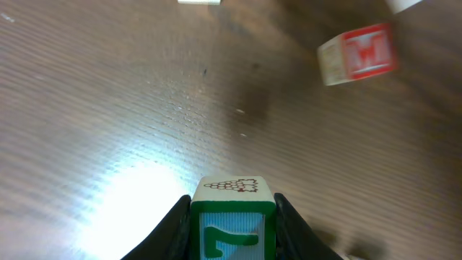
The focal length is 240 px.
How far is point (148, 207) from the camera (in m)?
0.176
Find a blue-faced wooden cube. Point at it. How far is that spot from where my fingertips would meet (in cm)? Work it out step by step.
Where the fingertips would meet: pixel (228, 215), depth ≈ 9.5 cm
Blue-faced wooden cube: pixel (233, 205), depth ≈ 7.7 cm
Forward = object depth - fingertip depth = 7.7 - 9.5 = -1.8 cm
Right of the fingertips ≈ 0.2 cm
Down from the fingertips ≈ -1.0 cm
Distance = sqrt(forward^2 + right^2 + down^2) = sqrt((-1.8)^2 + 0.2^2 + (-1.0)^2) = 2.1 cm
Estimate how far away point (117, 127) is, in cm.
17.1
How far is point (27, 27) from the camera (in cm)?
16.2
